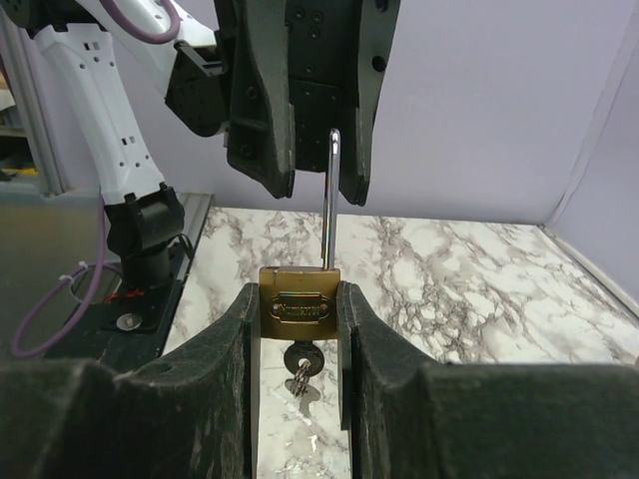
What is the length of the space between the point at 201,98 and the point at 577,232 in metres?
0.799

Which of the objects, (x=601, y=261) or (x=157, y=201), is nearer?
(x=157, y=201)

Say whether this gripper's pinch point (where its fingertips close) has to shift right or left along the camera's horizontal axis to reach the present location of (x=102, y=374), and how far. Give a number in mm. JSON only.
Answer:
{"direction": "left", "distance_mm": 16}

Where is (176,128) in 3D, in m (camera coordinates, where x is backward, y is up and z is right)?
(-0.741, 0.214, -0.275)

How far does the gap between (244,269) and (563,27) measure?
69.5cm

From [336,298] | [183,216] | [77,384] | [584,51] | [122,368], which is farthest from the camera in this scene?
[584,51]

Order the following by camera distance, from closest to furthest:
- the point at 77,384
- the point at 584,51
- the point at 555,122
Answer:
the point at 77,384 → the point at 584,51 → the point at 555,122

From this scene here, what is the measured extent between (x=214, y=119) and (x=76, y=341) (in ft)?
1.097

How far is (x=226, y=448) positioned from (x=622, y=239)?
831 millimetres

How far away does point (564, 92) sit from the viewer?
74.4cm

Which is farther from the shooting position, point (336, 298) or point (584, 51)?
point (584, 51)

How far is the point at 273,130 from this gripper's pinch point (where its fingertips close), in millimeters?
69

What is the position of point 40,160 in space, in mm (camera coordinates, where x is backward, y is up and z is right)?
(-714, 149, -517)

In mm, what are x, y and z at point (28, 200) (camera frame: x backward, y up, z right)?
(-721, 77, -544)

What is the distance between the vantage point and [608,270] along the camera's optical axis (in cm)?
72.2

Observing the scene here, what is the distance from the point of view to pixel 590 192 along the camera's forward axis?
0.778 meters

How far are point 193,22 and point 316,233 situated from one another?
1.458 ft

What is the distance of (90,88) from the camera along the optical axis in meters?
0.419

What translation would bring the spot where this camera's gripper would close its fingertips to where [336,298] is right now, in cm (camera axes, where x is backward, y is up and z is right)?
(1.4, -0.1, 1.2)

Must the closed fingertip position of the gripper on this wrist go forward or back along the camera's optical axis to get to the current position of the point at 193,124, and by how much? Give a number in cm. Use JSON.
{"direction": "forward", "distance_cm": 18.5}

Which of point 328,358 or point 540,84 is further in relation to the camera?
point 540,84

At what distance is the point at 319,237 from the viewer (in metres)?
0.727

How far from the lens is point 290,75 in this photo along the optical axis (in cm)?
20.2

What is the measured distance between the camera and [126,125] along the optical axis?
1.486 ft

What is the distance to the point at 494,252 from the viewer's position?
0.746m

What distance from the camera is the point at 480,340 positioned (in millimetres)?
544

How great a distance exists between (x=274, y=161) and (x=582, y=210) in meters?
0.840
